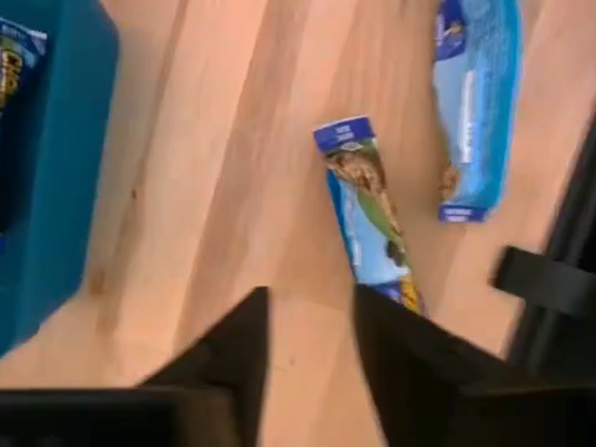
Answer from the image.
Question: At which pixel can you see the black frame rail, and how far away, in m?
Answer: (x=585, y=199), 0.223 metres

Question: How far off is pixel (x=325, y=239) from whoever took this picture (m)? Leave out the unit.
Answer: 0.226

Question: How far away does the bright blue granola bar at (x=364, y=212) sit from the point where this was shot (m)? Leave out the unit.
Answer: 0.196

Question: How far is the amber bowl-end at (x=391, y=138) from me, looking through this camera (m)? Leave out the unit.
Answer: not found

